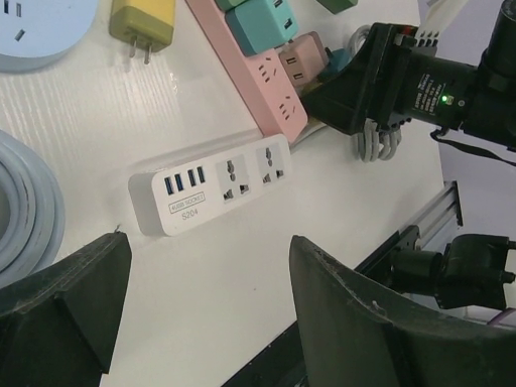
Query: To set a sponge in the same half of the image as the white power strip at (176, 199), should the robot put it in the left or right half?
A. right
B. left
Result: B. left
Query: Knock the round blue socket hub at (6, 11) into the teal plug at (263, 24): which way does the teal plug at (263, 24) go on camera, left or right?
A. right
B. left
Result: A. right
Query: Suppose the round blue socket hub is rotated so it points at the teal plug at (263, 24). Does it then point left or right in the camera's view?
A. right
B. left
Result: A. right
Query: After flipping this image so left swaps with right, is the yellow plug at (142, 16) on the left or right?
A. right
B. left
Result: A. right
